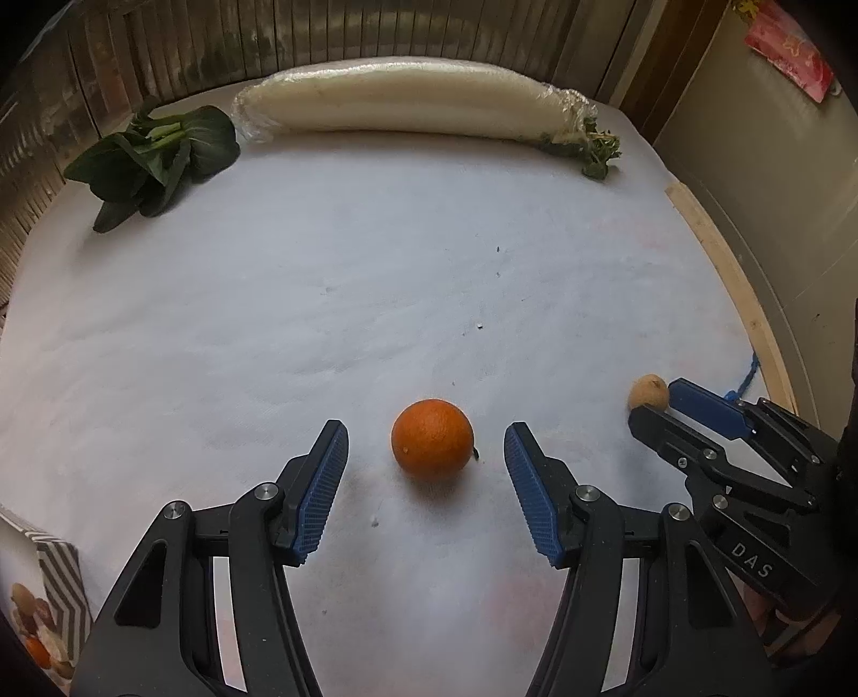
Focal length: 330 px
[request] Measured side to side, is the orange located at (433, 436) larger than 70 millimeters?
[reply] no
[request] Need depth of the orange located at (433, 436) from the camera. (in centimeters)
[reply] In camera coordinates, the orange located at (433, 436) has a depth of 11 centimeters.
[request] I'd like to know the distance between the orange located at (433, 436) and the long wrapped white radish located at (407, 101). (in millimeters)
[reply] The estimated distance from the long wrapped white radish located at (407, 101) to the orange located at (433, 436) is 236 millimeters.
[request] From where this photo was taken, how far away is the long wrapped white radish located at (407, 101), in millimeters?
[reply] The distance between the lens and the long wrapped white radish located at (407, 101) is 199 millimeters.
